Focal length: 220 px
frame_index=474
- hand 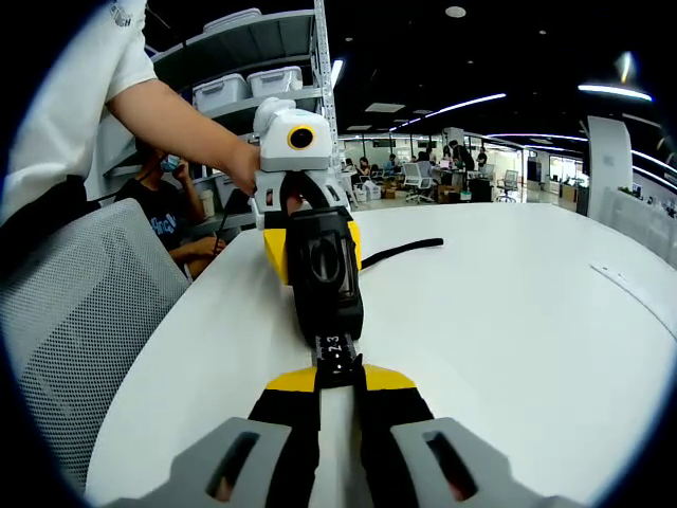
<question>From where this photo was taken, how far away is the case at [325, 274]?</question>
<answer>13.3 centimetres</answer>
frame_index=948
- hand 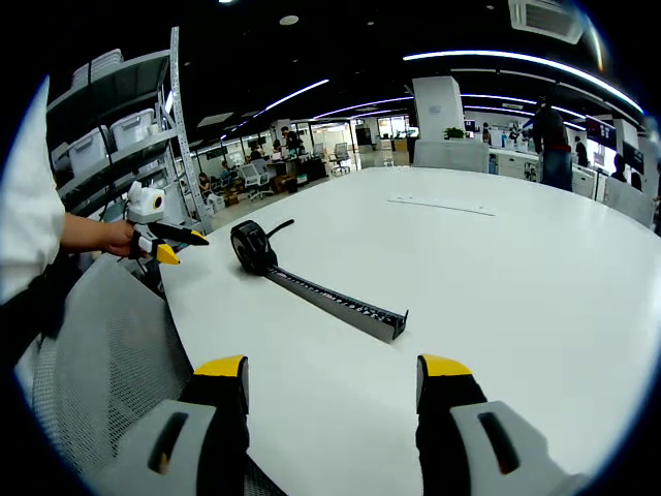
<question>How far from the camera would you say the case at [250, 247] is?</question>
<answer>33.4 centimetres</answer>
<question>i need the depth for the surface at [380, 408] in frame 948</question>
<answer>14.1 centimetres</answer>
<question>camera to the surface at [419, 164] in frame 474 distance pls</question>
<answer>447.7 centimetres</answer>
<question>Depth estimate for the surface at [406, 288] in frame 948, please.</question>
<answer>26.3 centimetres</answer>
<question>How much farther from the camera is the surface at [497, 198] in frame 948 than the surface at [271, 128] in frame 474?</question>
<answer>31.2 centimetres</answer>
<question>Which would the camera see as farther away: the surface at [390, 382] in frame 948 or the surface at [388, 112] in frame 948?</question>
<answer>the surface at [388, 112] in frame 948</answer>
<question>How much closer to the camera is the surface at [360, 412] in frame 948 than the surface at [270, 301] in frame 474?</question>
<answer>7.2 centimetres</answer>
